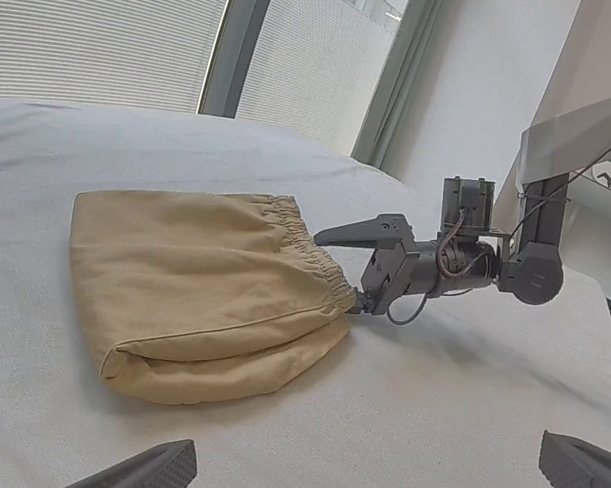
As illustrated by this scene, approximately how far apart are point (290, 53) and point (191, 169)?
1.17 metres

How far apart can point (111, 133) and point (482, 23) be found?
77.59 inches

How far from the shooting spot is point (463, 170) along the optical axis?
196.3 centimetres

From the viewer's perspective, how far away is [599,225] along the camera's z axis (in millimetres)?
2066

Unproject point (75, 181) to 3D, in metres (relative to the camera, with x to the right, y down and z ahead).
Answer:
(-0.331, -0.090, 0.491)

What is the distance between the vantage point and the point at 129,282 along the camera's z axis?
0.26 meters

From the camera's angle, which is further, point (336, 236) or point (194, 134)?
point (194, 134)

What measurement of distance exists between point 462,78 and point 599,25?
1.26m

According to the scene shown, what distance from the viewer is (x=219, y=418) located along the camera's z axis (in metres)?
0.24

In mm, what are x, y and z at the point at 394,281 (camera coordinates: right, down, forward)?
(89, 37, 361)

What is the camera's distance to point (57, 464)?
0.557 feet

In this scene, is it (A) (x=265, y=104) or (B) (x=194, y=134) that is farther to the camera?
(A) (x=265, y=104)

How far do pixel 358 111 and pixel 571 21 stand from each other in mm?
1312

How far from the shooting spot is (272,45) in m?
1.50

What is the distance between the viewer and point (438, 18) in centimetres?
186.3

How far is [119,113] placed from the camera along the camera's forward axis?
3.222 feet

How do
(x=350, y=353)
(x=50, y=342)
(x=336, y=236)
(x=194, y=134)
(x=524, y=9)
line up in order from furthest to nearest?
1. (x=524, y=9)
2. (x=194, y=134)
3. (x=336, y=236)
4. (x=350, y=353)
5. (x=50, y=342)

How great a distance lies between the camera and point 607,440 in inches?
11.63

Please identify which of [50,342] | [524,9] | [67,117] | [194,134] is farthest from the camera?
[524,9]

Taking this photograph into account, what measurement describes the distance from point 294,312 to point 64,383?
183 mm

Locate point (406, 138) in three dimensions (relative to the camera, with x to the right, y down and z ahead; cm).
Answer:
(59.3, -64.2, 212.4)

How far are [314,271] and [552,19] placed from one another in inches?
84.35

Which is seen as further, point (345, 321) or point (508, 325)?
point (508, 325)
